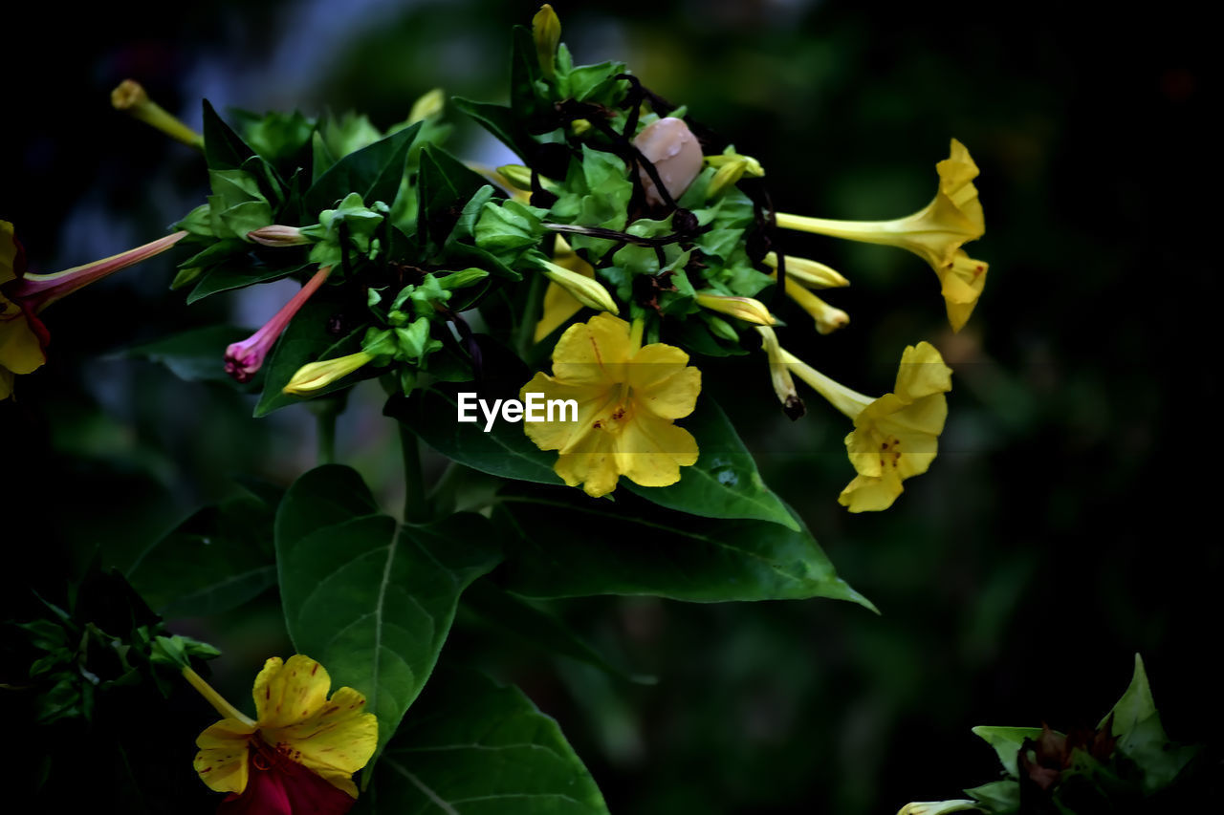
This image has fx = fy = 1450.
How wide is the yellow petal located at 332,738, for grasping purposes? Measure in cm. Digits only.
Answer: 1.6
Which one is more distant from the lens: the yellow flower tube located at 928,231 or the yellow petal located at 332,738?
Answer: yellow flower tube
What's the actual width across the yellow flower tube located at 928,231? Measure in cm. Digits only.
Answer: 3.4
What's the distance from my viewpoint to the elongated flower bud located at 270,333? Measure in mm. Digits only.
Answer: 231
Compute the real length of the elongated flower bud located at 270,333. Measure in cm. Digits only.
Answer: 2.3
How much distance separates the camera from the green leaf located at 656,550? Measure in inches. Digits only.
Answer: 10.2
